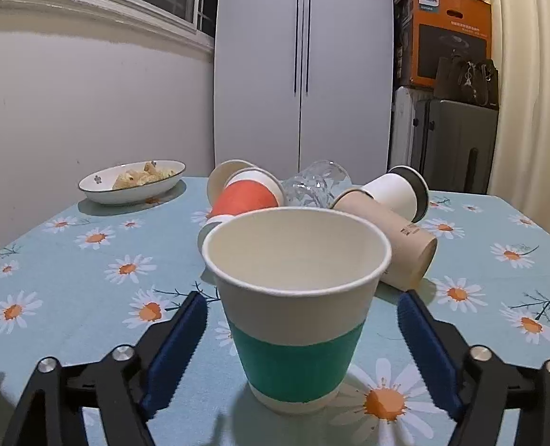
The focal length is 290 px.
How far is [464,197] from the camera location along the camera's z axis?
1.502 ft

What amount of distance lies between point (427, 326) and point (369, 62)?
1.611 meters

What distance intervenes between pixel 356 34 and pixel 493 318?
1584 millimetres

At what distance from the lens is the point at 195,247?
11.86 inches

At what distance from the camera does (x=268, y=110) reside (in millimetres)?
1540

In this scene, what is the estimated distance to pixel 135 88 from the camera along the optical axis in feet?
3.013

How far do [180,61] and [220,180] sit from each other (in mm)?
1159

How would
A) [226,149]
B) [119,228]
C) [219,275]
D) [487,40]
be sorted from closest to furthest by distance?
[219,275] → [119,228] → [487,40] → [226,149]

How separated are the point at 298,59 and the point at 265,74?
0.198m

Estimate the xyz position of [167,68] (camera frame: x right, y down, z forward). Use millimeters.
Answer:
(-488, -675, 1094)

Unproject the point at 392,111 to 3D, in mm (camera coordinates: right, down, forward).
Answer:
(643, -622, 1438)

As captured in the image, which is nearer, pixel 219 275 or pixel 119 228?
pixel 219 275

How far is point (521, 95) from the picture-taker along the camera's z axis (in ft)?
2.475

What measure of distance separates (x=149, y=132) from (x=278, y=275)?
112.8 cm

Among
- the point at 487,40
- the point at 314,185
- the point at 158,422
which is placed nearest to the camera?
the point at 158,422

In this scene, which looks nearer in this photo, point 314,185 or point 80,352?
point 80,352

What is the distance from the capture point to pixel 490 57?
0.937 meters

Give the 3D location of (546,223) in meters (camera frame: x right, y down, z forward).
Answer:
(0.980, 0.004, 0.711)

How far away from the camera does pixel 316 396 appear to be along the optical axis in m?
0.119

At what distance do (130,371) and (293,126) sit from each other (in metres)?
1.598

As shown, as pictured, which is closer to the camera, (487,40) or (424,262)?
(424,262)

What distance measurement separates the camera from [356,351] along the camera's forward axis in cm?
16.8

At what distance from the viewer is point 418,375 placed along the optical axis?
0.468ft
